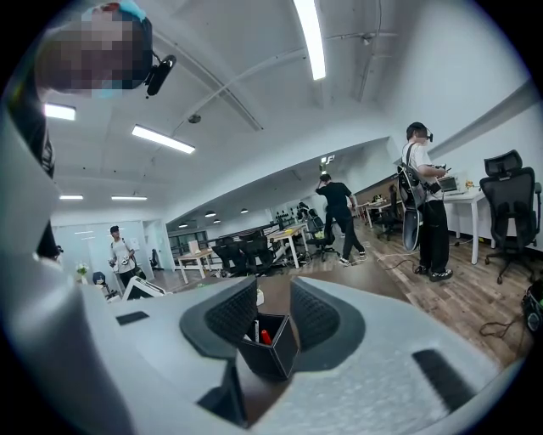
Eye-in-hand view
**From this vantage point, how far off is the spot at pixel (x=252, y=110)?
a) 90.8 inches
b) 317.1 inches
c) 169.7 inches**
a)

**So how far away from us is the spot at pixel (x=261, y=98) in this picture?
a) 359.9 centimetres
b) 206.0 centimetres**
b)

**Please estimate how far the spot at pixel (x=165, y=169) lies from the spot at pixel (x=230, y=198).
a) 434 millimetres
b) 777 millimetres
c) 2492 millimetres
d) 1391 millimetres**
c)

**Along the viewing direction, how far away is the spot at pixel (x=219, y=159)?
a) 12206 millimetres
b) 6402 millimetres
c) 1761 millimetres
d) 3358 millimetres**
d)

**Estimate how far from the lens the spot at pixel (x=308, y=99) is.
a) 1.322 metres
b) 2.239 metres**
b)

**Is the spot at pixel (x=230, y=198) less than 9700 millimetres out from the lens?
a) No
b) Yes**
b)

